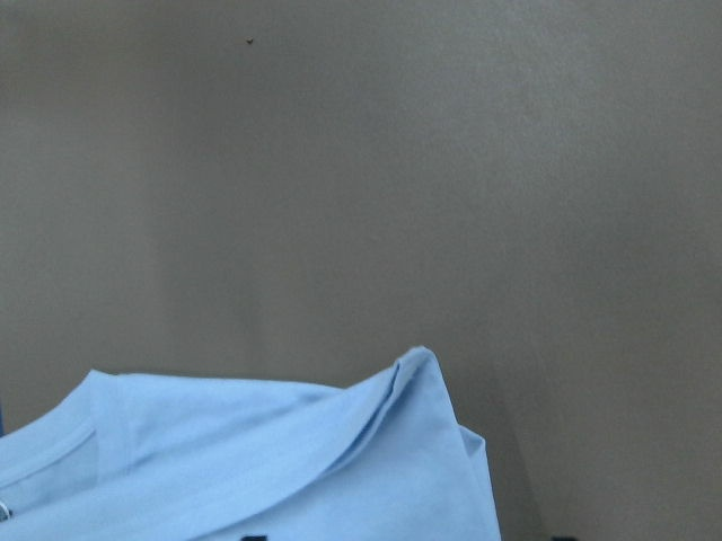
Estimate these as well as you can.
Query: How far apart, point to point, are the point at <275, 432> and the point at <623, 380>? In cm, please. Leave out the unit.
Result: 15.1
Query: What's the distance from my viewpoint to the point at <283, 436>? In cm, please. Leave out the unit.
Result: 23.8
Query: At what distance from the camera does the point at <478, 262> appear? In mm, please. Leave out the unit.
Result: 230
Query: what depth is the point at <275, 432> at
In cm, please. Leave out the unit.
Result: 23.9
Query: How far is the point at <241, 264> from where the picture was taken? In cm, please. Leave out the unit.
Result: 25.6
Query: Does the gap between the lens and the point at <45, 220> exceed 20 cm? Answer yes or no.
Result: yes
